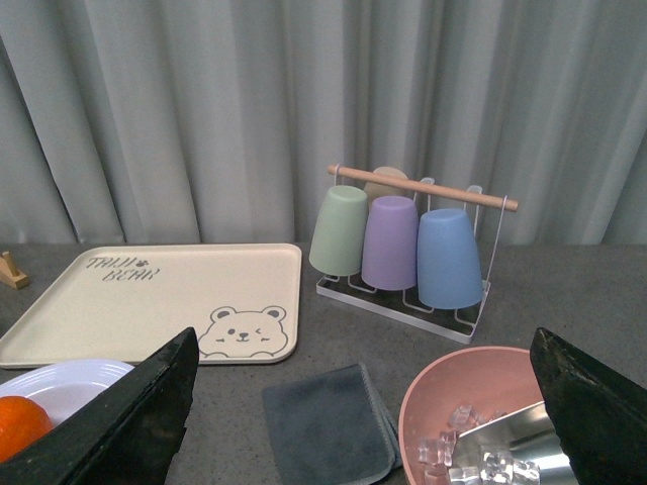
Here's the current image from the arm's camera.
Question: Please report the distance between the fingertips and the orange. I need it in centimetres.
Answer: About 39.8 cm.

